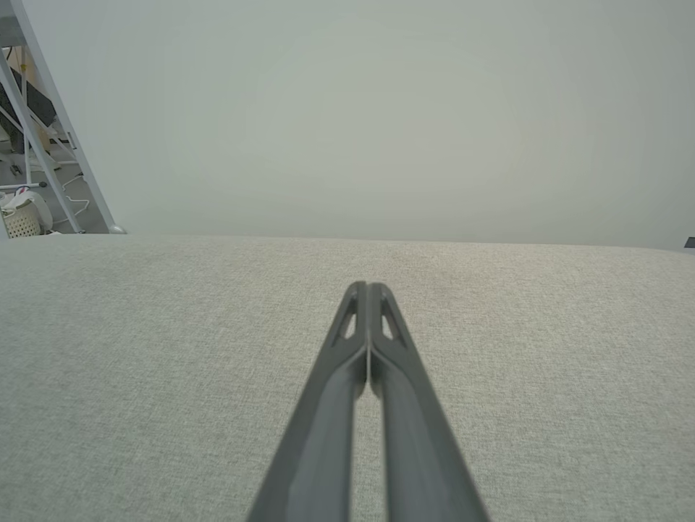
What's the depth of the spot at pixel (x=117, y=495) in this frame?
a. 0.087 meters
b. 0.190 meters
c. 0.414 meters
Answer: b
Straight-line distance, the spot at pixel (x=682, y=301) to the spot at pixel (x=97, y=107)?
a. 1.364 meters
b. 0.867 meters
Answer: b
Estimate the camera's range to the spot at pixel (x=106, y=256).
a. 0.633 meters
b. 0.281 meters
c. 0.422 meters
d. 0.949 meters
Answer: c
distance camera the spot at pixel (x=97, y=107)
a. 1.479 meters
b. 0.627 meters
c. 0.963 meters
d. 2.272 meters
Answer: b
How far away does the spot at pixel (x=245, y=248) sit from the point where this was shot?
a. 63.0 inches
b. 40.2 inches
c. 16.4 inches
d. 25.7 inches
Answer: c
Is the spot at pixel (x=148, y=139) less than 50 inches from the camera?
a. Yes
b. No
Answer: a
